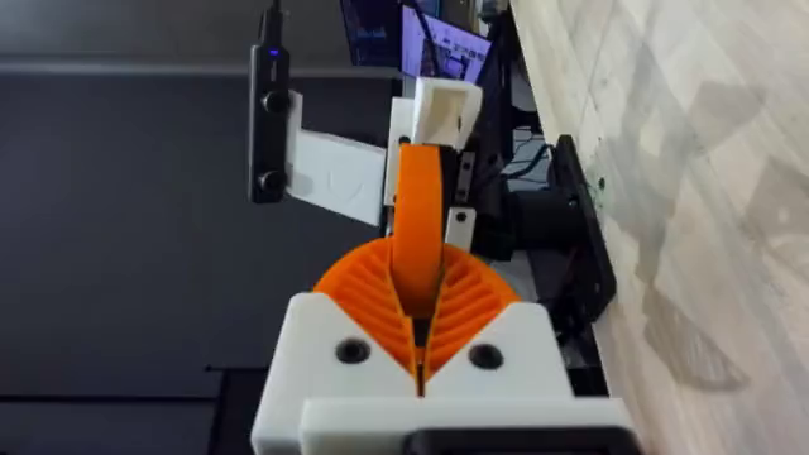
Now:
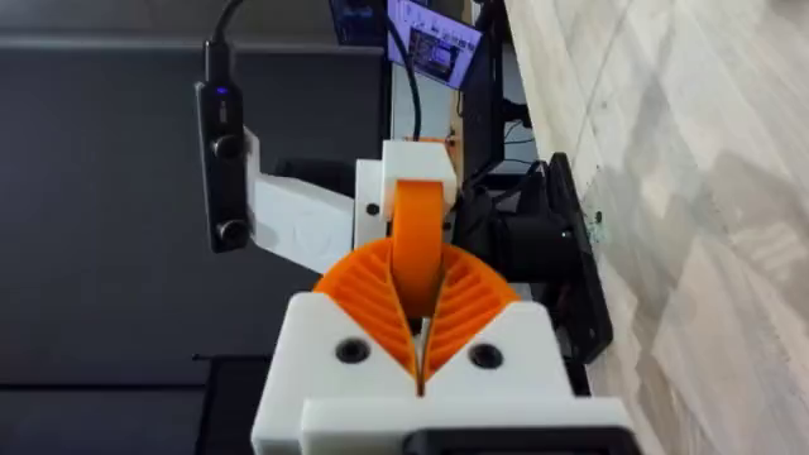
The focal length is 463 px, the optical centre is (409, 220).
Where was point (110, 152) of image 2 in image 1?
[129, 170]
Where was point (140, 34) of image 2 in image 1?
[161, 60]
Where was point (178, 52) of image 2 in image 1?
[197, 76]
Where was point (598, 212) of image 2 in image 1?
[601, 179]
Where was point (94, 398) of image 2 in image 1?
[105, 411]
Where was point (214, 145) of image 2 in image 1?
[263, 101]
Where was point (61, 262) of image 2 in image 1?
[78, 276]
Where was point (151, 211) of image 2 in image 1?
[166, 227]
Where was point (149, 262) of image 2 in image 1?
[164, 276]
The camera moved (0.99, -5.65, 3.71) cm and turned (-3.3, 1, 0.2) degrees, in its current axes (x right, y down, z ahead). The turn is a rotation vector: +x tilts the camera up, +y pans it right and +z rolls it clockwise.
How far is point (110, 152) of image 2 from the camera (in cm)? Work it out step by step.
Same point in image 1: (129, 170)
Lens distortion: small
Without the rotation = (129, 170) rotated by (3.3, -1, -0.2) degrees = (115, 143)
Shift in y = 143 − 152 = -9 px, too small to triangulate
Depth ≈ 285.3 cm
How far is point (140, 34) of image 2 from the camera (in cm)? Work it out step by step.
Same point in image 1: (161, 60)
Lens distortion: small
Without the rotation = (161, 60) rotated by (3.3, -1, -0.2) degrees = (144, 29)
Shift in y = 29 − 34 = -5 px, too small to triangulate
Depth ≈ 334.8 cm
